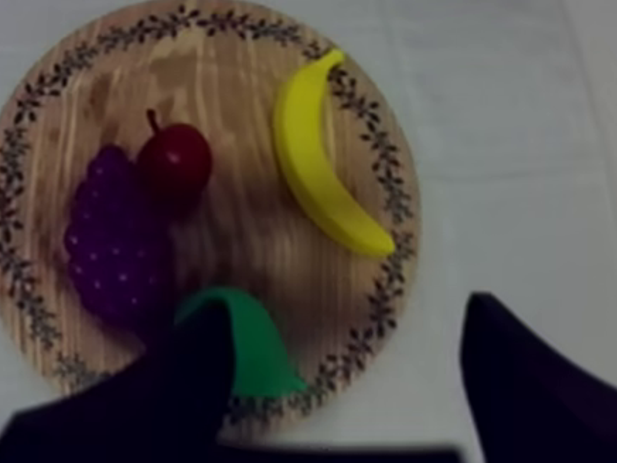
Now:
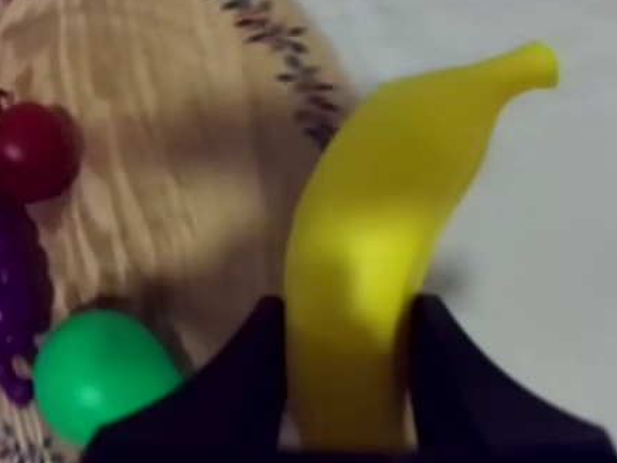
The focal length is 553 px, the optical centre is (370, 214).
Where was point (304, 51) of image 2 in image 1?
[378, 120]
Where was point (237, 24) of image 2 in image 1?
[332, 93]
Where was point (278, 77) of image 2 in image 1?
[360, 136]
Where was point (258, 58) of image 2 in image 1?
[346, 120]
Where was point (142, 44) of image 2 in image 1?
[262, 96]
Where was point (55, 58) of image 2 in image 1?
[193, 94]
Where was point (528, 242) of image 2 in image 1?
[520, 274]
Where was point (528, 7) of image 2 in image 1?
[531, 104]
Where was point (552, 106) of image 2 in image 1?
[543, 178]
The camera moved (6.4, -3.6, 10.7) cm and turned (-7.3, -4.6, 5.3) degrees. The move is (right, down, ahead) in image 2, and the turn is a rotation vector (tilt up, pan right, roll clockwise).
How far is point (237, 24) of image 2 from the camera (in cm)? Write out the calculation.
Match in image 1: (332, 93)
Lens distortion: too large to triangulate
Depth by eye ≈ 26.9 cm
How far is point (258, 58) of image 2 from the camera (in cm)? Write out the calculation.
Match in image 1: (346, 120)
Lens distortion: too large to triangulate
Depth by eye ≈ 27.1 cm
